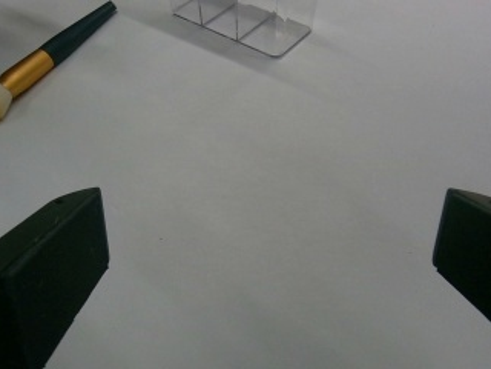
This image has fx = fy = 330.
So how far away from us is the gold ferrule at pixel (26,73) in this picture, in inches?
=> About 10.1 in
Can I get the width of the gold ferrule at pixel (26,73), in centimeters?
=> About 1.8 cm
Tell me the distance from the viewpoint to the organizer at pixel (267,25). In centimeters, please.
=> About 25.8 cm
